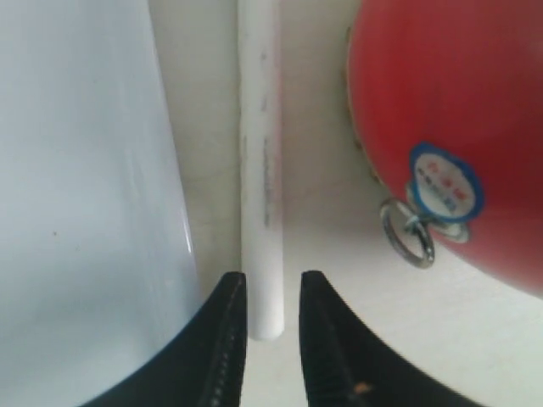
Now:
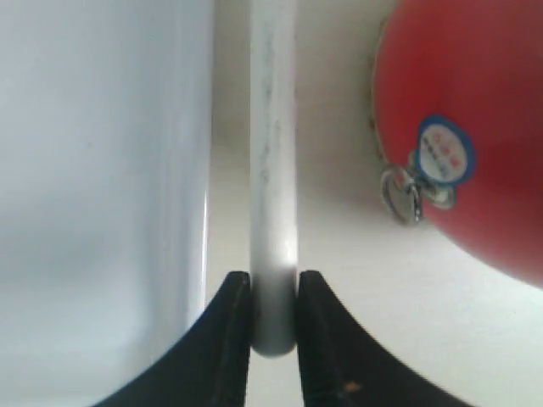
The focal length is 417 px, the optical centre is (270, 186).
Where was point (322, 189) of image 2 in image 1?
[319, 226]
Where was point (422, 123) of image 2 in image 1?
[413, 152]
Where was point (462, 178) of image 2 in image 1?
[473, 212]
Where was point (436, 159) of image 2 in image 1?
[438, 192]
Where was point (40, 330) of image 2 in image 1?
out of view
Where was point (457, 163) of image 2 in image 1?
[464, 196]
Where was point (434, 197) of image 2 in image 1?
[445, 231]
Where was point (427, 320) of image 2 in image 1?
[462, 341]
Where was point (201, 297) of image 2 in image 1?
hidden
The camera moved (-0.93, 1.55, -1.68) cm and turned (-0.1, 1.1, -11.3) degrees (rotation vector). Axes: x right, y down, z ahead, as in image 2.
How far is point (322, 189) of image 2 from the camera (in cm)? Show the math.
Match in image 1: (319, 226)
Lens distortion: small
With the camera's turn undone = (319, 226) rotated by (0.1, -1.1, 11.3) degrees = (302, 233)
Parallax in y = 233 - 189 = 44 px
Pixels from centre = 233 - 186 = 47 px
Depth = (focal length * move down - pixels from centre * move ahead) / parallax = (417 * 1.55 - 47 * (-1.68)) / 44 = (646.35 - (-78.96)) / 44 = 725.31 / 44 = 16.5 cm
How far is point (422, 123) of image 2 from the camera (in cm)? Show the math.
Match in image 1: (413, 152)
Lens distortion: small
With the camera's turn undone = (413, 152) rotated by (0.1, -1.1, 11.3) degrees = (408, 179)
Parallax in y = 179 - 123 = 56 px
Pixels from centre = 179 - 186 = -7 px
Depth = (focal length * move down - pixels from centre * move ahead) / parallax = (417 * 1.55 - (-7) * (-1.68)) / 56 = (646.35 - 11.76) / 56 = 634.59 / 56 = 11.3 cm
